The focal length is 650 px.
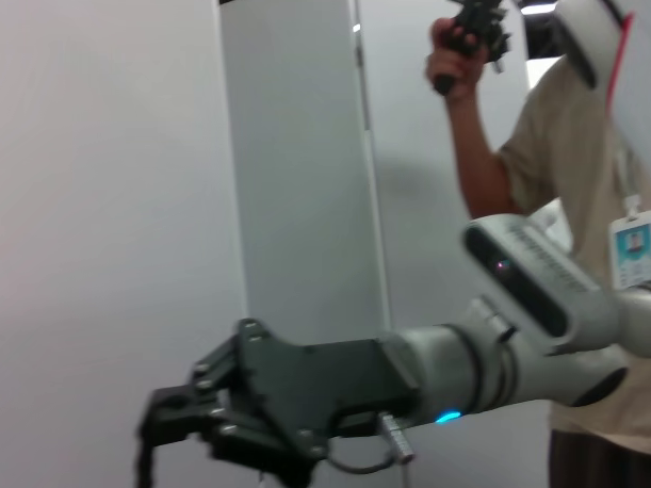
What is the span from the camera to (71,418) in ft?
2.557

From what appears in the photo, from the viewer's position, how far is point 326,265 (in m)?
1.300

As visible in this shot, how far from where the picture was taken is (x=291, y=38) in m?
1.355

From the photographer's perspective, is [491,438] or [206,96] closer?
[206,96]

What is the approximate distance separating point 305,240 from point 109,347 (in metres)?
0.581

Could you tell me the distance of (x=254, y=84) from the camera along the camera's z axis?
1.372 m

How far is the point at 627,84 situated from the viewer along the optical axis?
396 millimetres

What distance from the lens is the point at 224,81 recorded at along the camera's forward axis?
0.846 meters

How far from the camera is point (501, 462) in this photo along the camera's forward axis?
4.119ft

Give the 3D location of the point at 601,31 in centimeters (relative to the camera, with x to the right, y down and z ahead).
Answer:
(18.3, -14.2, 43.6)

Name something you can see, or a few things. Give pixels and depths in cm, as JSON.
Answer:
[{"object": "person", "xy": [586, 198], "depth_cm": 94.0}]

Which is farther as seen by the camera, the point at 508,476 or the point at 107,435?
the point at 508,476

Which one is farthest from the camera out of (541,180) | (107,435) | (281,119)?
(281,119)

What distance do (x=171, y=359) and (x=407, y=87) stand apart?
2.523 ft

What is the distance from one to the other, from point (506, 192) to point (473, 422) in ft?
1.519

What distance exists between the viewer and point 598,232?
0.915 meters

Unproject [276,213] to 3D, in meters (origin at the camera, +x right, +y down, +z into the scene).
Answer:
(-0.101, -0.063, 1.333)

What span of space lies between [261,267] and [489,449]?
0.569 m
